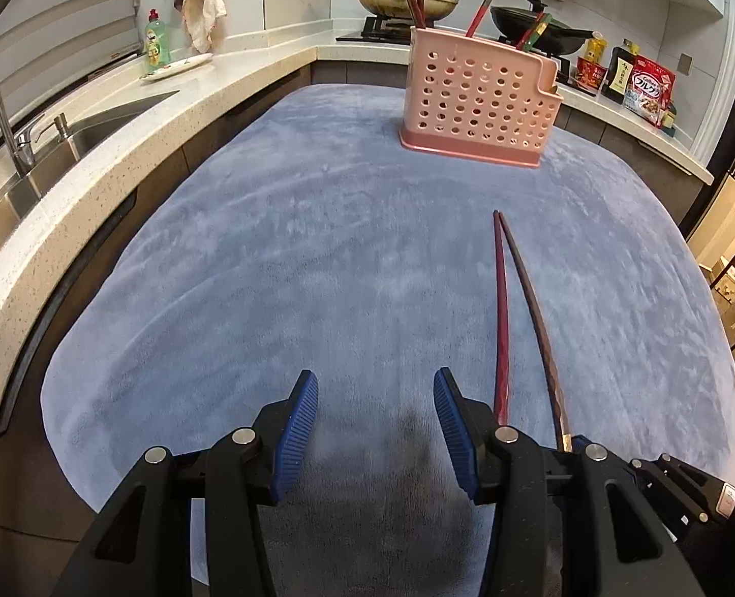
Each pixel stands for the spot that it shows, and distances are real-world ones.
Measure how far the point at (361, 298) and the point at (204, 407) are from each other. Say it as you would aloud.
One hundred twenty millimetres.
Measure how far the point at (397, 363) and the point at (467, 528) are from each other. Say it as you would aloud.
One hundred four millimetres.
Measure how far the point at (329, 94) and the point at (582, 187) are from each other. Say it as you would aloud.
Four hundred twenty-eight millimetres.
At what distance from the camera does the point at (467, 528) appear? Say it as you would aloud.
One hundred twenty-three millimetres.
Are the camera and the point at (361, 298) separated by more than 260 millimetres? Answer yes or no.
No.
